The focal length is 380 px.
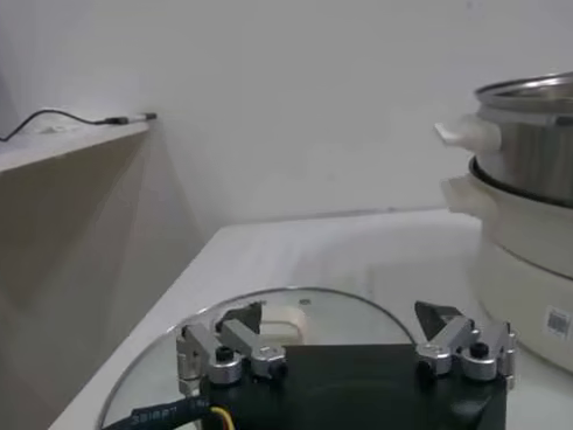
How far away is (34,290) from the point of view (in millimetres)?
859

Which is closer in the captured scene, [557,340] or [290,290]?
[557,340]

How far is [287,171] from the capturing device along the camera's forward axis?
2.262 feet

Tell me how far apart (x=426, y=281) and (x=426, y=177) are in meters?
0.26

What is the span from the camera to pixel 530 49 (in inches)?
21.76

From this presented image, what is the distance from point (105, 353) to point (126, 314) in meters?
0.12

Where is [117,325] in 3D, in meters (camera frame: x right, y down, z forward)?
(-0.365, 0.239, 0.859)

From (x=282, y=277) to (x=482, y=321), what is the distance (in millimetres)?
252

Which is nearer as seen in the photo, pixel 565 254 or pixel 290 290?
pixel 565 254

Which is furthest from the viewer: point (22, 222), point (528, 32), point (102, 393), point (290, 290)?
point (22, 222)

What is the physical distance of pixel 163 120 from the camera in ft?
2.28

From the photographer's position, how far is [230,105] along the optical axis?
0.67 m

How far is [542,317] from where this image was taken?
286mm

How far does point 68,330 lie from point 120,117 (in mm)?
516

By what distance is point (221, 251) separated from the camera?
0.63m

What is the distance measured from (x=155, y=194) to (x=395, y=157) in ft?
1.46

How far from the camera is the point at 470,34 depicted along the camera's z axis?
561mm

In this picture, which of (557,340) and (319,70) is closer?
(557,340)

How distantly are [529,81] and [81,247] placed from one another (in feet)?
2.69

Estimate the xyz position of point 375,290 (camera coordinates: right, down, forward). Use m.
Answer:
(0.108, 0.091, 0.455)

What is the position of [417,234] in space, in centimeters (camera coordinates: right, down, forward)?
(20.3, 3.0, 58.0)

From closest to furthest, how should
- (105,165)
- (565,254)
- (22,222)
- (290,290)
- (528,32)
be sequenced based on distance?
(565,254)
(290,290)
(528,32)
(105,165)
(22,222)

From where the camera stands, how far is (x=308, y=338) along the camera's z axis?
317 millimetres
